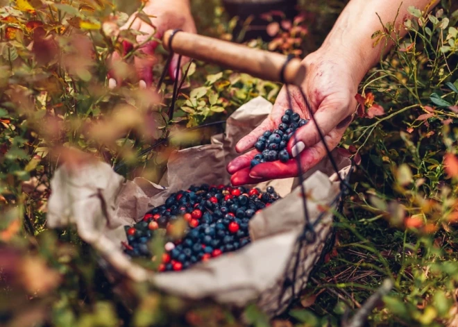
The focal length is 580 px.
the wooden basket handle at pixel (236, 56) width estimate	1.0 inches
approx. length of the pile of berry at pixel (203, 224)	7.5 inches
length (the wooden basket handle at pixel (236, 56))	5.8 inches
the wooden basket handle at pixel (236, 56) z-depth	23.1 inches
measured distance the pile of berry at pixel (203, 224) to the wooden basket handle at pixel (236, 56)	7.7 inches
